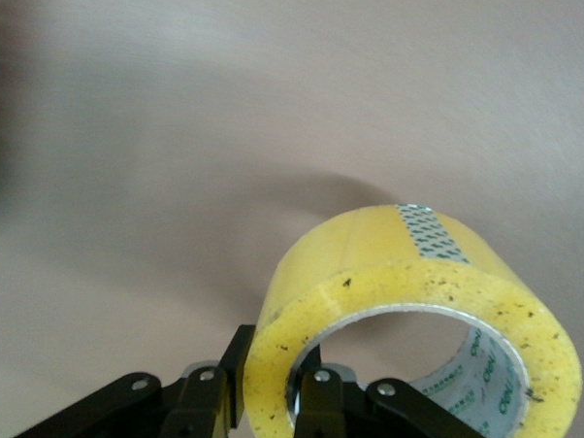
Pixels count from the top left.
- measured distance the surface at (544, 213) to the surface at (319, 186): 0.125 meters
- measured distance the surface at (377, 185) to the surface at (102, 319): 0.209 meters
- measured distance the surface at (331, 46) to the surface at (519, 375): 0.169 meters
